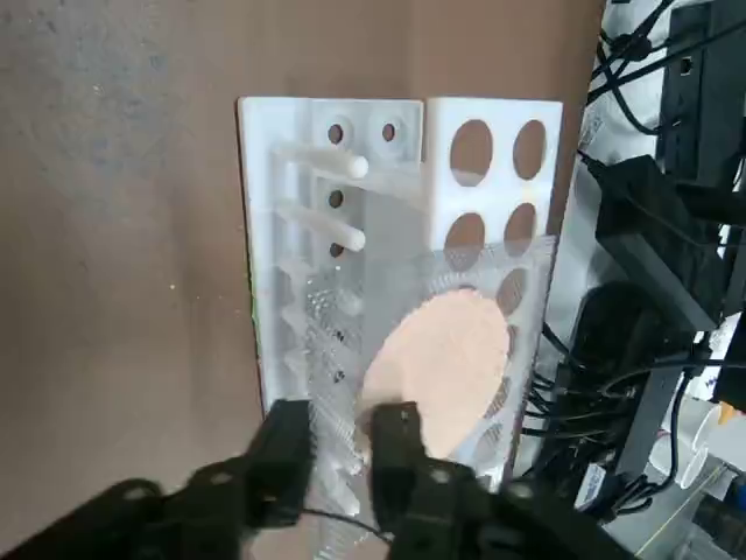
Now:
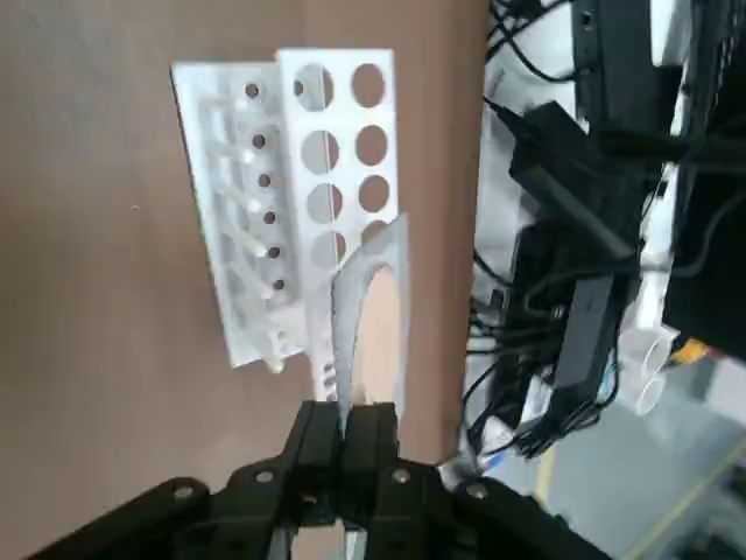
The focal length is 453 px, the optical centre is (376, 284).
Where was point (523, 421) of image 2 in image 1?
[575, 507]
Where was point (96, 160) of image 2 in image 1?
[124, 224]
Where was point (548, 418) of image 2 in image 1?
[596, 504]
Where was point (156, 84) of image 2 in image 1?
[216, 122]
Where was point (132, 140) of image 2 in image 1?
[176, 197]
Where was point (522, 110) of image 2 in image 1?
[607, 160]
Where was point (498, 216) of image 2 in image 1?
[568, 277]
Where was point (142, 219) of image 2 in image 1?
[179, 302]
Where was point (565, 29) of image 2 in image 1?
[659, 74]
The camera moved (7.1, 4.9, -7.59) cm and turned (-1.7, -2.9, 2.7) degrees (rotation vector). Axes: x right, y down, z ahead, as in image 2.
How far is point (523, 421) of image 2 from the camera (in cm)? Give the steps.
In image 1: (575, 507)
Lens distortion: small
Without the rotation = (575, 507) rotated by (1.7, 2.9, -2.7) degrees = (610, 486)
Parallax in x = 610 - 523 = 87 px
Pixels from centre = 610 - 376 = 234 px
Depth = (focal length · move right - pixels from centre · move ahead) / parallax = (453 · 7.1 - 234 · (-7.59)) / 87 = (3216.3 - (-1776.06)) / 87 = 4992.36 / 87 = 57.4 cm
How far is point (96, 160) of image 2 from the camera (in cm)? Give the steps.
In image 1: (124, 224)
Lens distortion: small
Without the rotation = (124, 224) rotated by (1.7, 2.9, -2.7) degrees = (150, 223)
Parallax in y = 223 - 160 = 63 px
Pixels from centre = 223 - 284 = -61 px
Depth = (focal length · move down - pixels from centre · move ahead) / parallax = (453 · 4.9 - (-61) · (-7.59)) / 63 = (2219.7 - 462.99) / 63 = 1756.71 / 63 = 27.9 cm
